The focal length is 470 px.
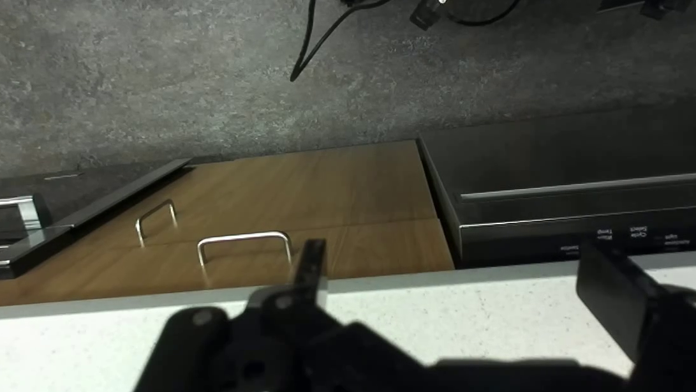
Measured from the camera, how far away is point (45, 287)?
1.847 feet

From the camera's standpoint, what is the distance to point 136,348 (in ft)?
1.504

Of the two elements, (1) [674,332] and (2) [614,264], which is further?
(2) [614,264]

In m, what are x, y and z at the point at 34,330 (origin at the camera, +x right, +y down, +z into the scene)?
(-0.306, 0.131, 0.464)

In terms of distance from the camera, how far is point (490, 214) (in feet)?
1.564

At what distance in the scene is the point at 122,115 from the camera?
137.6 cm

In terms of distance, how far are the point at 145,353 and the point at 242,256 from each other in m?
0.150

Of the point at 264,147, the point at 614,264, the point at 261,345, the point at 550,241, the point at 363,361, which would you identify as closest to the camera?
the point at 363,361

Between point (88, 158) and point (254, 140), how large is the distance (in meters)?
0.527

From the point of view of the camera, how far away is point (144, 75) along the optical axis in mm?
1333

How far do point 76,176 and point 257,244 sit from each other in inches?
31.70

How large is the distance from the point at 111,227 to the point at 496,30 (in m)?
0.973

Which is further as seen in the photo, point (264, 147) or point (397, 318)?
point (264, 147)

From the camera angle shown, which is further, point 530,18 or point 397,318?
point 530,18

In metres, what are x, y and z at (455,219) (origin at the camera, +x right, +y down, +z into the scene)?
(0.114, 0.025, 0.489)

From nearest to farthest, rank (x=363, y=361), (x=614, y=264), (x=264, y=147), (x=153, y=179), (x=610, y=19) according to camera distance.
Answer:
(x=363, y=361)
(x=614, y=264)
(x=153, y=179)
(x=610, y=19)
(x=264, y=147)

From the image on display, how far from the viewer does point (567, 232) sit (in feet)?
1.460

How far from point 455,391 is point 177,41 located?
4.539 ft

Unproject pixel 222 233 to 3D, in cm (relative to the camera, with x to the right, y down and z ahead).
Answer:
(-17.9, 5.3, 67.1)

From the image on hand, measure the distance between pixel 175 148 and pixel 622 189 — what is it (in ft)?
3.929

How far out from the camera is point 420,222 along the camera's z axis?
59.0 cm

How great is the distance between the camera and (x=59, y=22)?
4.333 feet

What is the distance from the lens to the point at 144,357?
460mm
